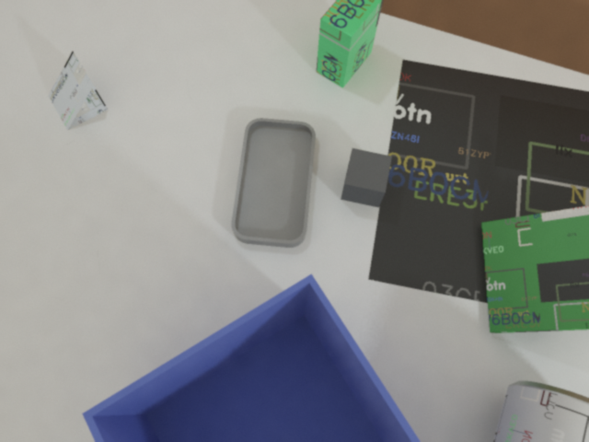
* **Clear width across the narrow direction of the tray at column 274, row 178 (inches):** 2
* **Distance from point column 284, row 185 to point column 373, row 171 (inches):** 3
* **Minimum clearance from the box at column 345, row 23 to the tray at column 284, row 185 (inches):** 2
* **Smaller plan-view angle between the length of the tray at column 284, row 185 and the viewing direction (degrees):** 4
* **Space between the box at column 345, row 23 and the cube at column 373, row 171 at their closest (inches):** 3
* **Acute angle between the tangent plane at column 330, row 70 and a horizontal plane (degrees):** 90
